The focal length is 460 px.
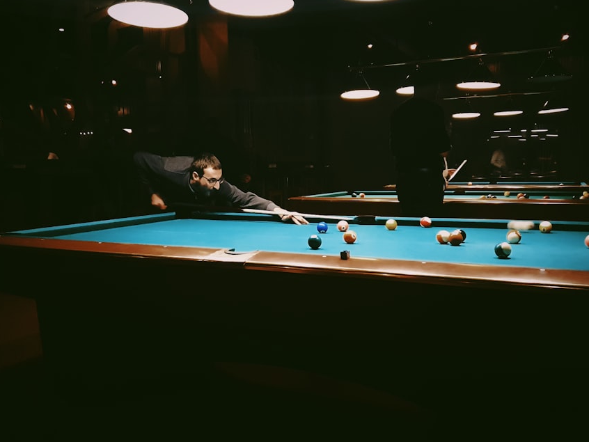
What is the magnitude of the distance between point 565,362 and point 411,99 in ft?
10.1

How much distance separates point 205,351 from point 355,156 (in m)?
8.68

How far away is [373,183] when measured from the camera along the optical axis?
405 inches

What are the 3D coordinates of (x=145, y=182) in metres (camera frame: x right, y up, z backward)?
(-1.32, 0.35, -4.07)

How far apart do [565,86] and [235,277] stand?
8403 mm

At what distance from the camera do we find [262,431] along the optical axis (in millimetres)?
2004

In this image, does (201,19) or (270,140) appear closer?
(201,19)

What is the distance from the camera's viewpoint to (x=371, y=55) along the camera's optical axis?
6.92 m

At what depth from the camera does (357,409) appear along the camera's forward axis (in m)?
1.86

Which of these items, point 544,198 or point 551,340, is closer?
point 551,340

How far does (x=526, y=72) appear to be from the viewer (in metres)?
8.19

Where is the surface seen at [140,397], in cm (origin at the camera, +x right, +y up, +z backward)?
(-79, -91, -237)

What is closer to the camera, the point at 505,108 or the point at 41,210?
the point at 41,210

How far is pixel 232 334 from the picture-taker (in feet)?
6.26

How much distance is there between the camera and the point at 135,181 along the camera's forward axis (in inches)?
221

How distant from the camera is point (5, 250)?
2.04 metres

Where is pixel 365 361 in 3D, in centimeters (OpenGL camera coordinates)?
(27, -55, -178)

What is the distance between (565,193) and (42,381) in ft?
16.7

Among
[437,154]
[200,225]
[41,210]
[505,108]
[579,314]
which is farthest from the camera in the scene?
[505,108]

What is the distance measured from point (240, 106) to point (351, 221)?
209 inches

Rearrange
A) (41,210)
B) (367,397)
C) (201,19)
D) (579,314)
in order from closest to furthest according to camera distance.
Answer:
(579,314)
(367,397)
(41,210)
(201,19)

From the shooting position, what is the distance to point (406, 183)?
397 centimetres

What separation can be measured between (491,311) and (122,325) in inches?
70.8
